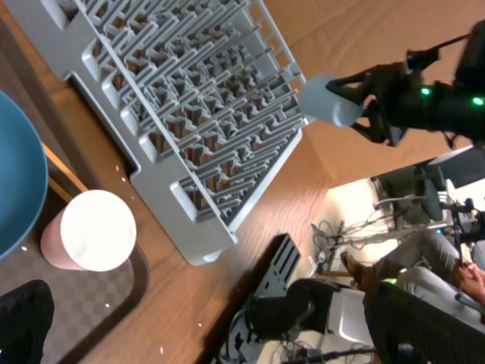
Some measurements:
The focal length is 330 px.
| the pink cup forward offset from the jaw tips along the approach axis | 18.4 cm |
| the pink cup L-R distance from jaws | left: 11.2 cm |
